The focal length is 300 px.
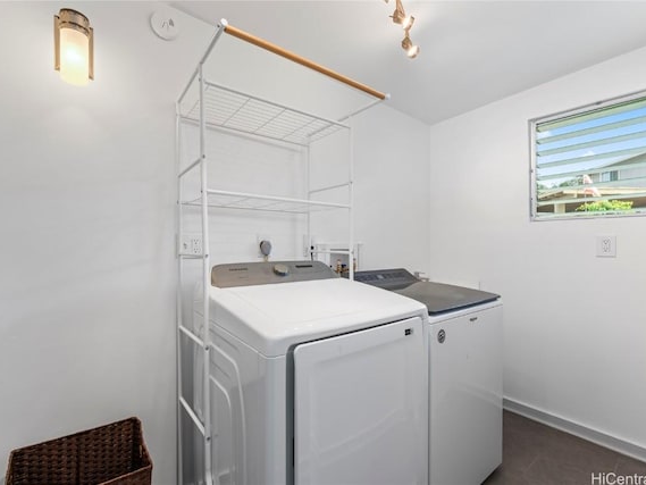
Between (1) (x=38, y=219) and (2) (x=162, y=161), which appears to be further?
(2) (x=162, y=161)

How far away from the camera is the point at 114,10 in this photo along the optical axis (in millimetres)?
1286

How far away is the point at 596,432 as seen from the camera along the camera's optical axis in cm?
189

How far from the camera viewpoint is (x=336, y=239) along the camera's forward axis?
6.72ft

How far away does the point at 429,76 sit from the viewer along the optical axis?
6.59ft

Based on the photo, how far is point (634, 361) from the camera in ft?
5.83

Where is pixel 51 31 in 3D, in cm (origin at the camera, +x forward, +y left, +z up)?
(116, 106, 82)

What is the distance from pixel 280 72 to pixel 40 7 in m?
1.05

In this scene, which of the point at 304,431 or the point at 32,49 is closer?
the point at 304,431

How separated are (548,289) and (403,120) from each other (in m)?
1.68

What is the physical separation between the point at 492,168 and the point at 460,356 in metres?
1.68

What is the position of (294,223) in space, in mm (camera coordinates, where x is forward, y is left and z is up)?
(1828, 174, 117)

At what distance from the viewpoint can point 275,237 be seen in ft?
5.74

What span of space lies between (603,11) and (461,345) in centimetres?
173

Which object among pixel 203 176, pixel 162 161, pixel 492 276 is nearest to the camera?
pixel 203 176

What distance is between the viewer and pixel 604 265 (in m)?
1.87

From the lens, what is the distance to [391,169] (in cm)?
243

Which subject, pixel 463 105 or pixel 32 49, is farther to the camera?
pixel 463 105

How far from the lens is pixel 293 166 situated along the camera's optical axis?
1.85 metres

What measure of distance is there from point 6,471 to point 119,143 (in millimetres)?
1300

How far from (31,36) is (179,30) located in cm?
58

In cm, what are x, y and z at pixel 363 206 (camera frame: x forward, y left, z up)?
(224, -30, 27)

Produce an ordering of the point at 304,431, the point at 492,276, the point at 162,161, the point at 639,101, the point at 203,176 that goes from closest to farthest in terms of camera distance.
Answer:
the point at 304,431, the point at 203,176, the point at 162,161, the point at 639,101, the point at 492,276
